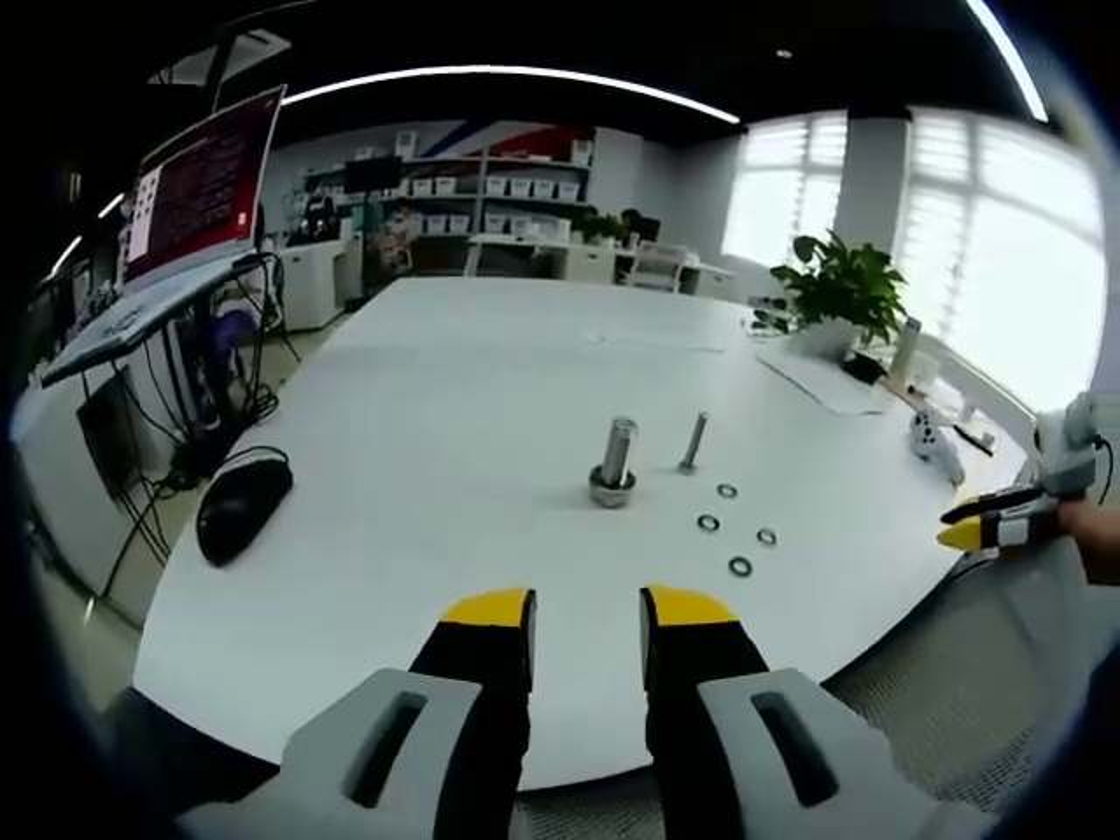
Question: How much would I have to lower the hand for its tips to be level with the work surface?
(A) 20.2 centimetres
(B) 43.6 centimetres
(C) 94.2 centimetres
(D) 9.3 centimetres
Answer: (D)

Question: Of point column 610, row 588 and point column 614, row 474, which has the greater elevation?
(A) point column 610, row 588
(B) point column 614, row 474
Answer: (B)

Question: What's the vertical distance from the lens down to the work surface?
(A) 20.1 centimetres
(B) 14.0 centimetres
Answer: (A)

